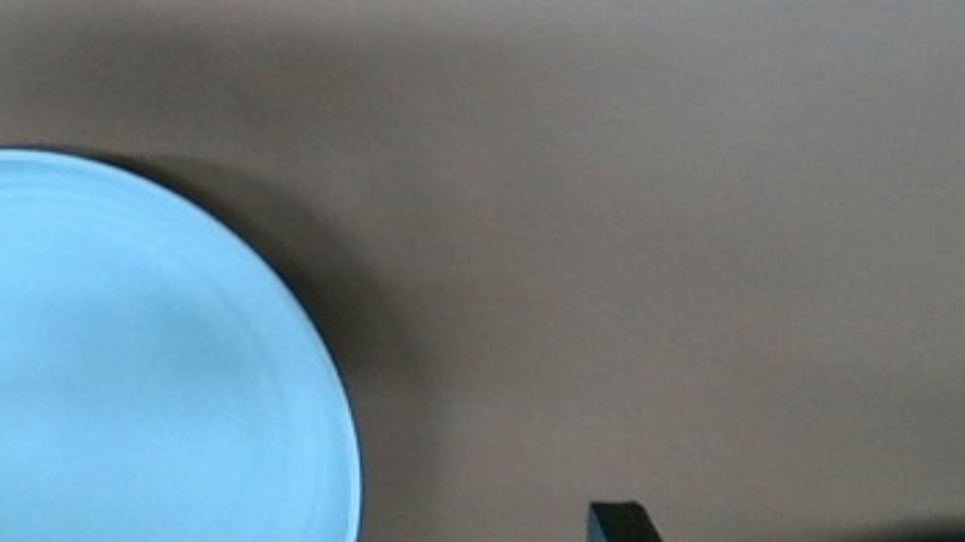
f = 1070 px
The left-right offset of the blue plate seen at (26, 341) with respect to the end effector is 8.9 cm to the left.
By my estimate, the blue plate seen at (26, 341) is 34.2 cm from the camera.
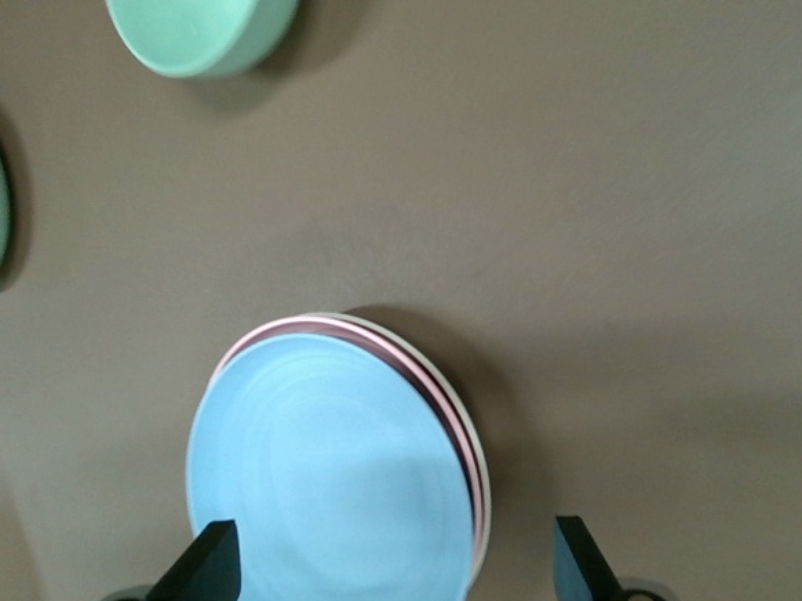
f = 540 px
The left-right offset of the blue plate seen at (332, 465) with respect to the end effector is 4.5 cm to the left.
By my estimate, the blue plate seen at (332, 465) is 30.4 cm from the camera.
